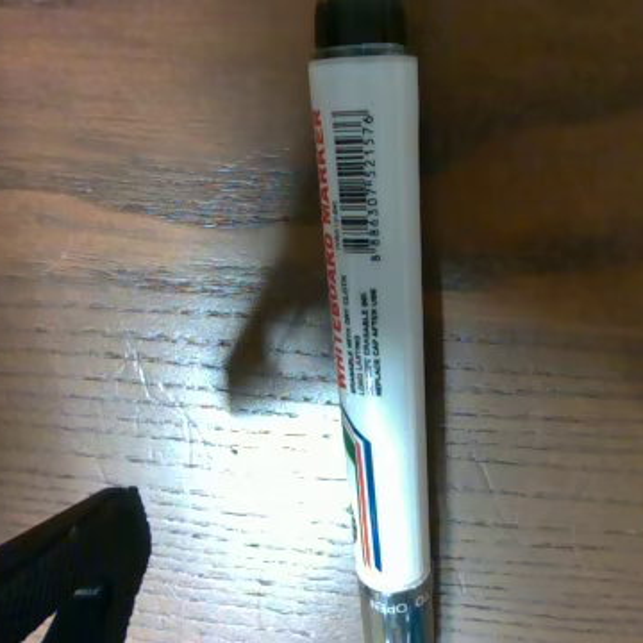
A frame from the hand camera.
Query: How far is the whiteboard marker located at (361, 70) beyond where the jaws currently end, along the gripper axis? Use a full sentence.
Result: Along the tool axis, the whiteboard marker located at (361, 70) sits beyond the tool tip by 14 millimeters.
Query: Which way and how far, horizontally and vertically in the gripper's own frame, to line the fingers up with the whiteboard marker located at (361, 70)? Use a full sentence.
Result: Aligning the claw with the whiteboard marker located at (361, 70) in the end effector's frame takes 5 millimeters to the left and 69 millimeters up.
